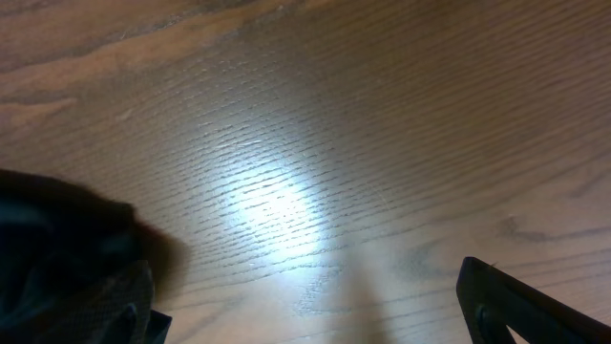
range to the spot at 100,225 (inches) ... 8
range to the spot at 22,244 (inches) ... 8
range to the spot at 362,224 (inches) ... 9
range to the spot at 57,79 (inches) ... 7
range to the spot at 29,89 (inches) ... 7
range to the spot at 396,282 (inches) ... 10
